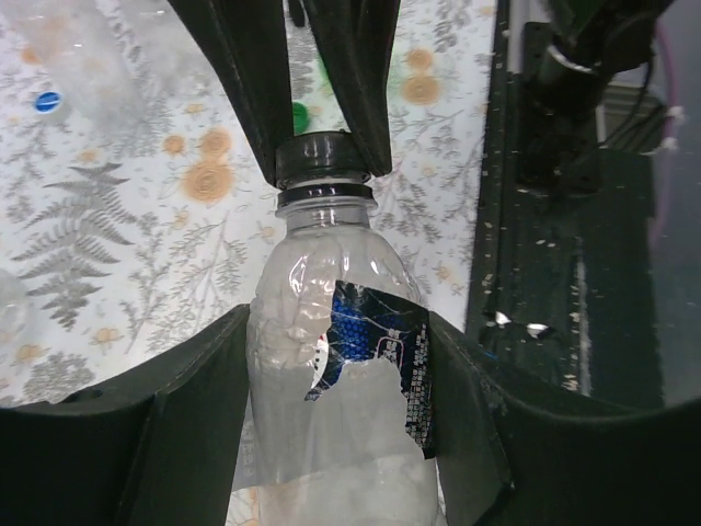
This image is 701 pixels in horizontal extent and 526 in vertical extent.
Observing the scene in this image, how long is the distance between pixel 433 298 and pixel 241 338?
22.6 cm

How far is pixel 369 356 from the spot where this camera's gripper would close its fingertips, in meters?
0.044

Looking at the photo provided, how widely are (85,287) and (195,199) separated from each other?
11.3 cm

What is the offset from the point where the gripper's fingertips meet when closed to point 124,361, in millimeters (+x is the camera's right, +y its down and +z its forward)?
(-161, 52, 170)

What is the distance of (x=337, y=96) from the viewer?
11.9cm

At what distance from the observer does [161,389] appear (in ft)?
0.261

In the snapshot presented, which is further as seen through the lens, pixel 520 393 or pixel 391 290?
pixel 391 290

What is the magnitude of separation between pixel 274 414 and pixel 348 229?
0.175ft

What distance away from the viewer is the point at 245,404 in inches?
5.56

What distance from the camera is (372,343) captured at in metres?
0.107

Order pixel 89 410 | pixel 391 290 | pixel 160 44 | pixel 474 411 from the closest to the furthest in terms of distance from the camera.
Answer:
pixel 89 410 → pixel 474 411 → pixel 391 290 → pixel 160 44

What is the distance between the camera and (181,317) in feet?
1.088

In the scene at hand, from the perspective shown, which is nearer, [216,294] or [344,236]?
[344,236]

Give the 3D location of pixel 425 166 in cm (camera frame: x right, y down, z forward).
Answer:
(7.4, -9.0, 38.1)

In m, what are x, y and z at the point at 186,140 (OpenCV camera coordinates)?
(-0.145, -0.118, 0.399)

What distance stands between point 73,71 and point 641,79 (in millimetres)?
517

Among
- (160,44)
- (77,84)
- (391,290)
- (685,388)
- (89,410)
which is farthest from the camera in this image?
(160,44)

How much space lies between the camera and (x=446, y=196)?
368 millimetres

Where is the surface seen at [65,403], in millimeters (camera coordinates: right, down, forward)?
(-45, 22, 70)

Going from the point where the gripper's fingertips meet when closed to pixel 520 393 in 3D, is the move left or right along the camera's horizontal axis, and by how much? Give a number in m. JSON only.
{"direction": "right", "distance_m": 0.034}

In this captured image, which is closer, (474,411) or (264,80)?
(474,411)

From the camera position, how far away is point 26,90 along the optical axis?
16.98 inches

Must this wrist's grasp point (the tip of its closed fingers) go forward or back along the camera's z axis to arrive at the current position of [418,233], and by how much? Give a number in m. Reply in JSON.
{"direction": "forward", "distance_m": 0.205}

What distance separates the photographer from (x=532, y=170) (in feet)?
1.233

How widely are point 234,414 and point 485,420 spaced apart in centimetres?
7.4

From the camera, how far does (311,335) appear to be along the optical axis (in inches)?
4.26

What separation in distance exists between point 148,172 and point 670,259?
44.9 centimetres
